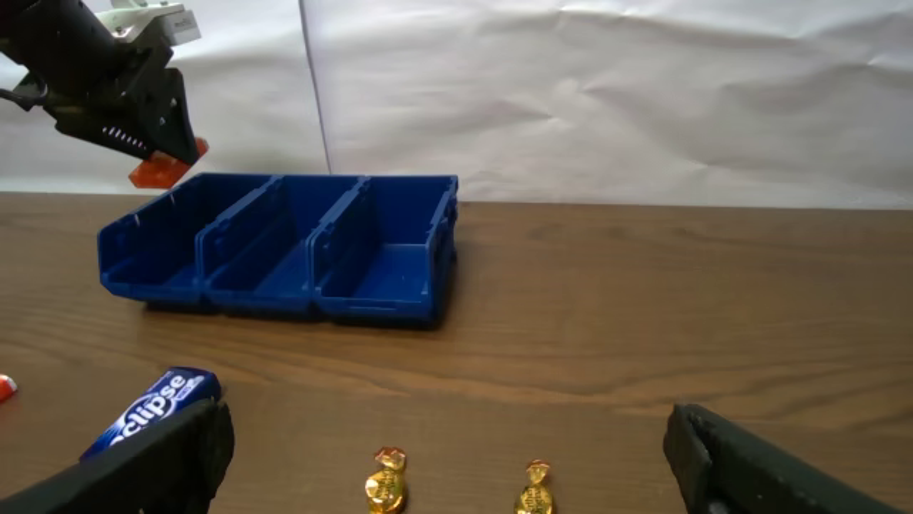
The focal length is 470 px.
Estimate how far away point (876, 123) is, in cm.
49.1
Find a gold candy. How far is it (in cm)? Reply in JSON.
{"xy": [385, 486], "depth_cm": 26.0}
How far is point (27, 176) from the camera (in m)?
0.71
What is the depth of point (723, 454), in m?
0.08
